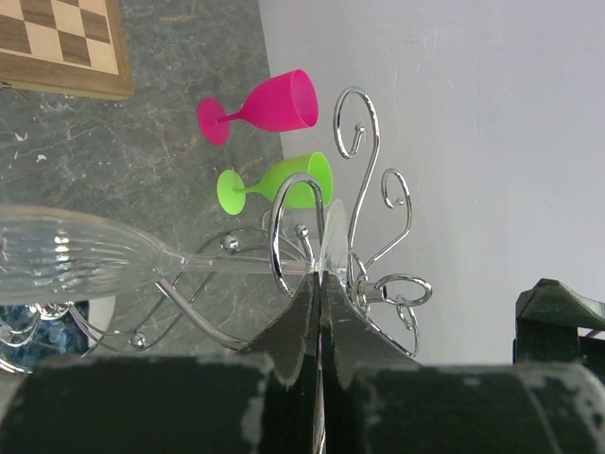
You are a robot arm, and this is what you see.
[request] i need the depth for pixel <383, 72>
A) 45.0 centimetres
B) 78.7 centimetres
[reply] B) 78.7 centimetres
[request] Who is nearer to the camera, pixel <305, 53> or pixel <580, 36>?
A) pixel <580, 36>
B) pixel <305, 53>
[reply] A) pixel <580, 36>
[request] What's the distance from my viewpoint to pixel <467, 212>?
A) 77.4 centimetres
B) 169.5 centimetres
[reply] A) 77.4 centimetres
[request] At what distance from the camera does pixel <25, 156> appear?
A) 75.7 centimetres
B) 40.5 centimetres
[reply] B) 40.5 centimetres
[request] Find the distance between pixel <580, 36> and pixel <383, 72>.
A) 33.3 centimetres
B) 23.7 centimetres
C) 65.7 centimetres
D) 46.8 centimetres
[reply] A) 33.3 centimetres
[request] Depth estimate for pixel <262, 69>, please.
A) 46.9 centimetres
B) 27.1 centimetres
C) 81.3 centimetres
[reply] C) 81.3 centimetres
